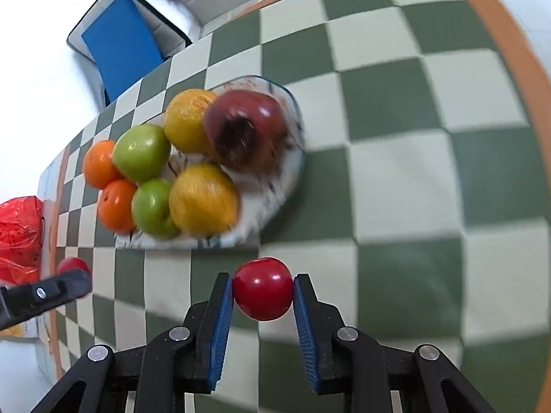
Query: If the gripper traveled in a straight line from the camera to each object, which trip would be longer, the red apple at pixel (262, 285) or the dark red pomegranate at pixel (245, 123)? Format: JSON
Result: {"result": "the dark red pomegranate"}
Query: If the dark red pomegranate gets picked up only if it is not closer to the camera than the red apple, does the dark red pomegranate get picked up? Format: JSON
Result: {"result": "yes"}
